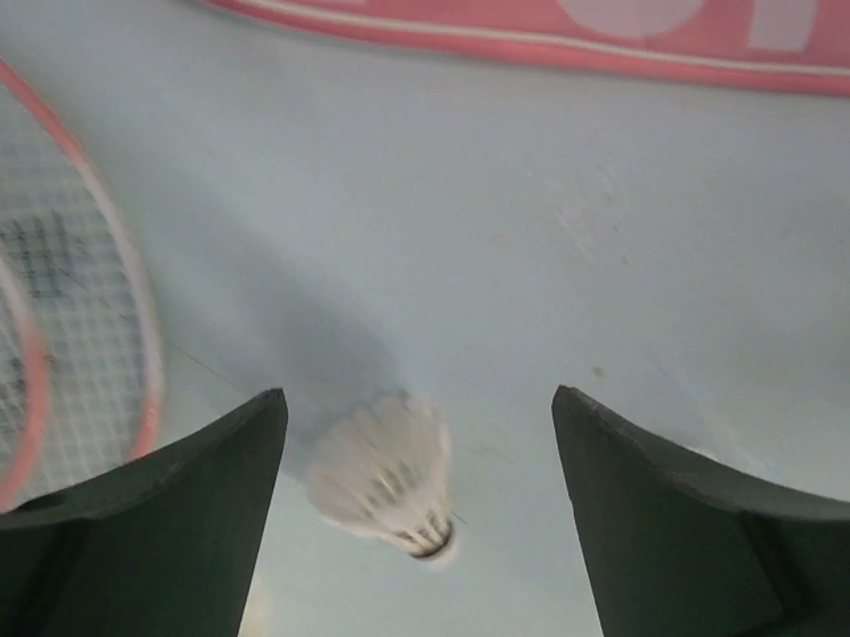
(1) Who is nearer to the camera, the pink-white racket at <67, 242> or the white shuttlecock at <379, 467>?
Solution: pink-white racket
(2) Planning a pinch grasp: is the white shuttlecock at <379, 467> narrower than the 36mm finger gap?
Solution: no
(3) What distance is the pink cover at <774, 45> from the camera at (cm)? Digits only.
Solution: 22.0
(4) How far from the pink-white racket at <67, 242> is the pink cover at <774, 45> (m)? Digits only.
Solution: 0.310
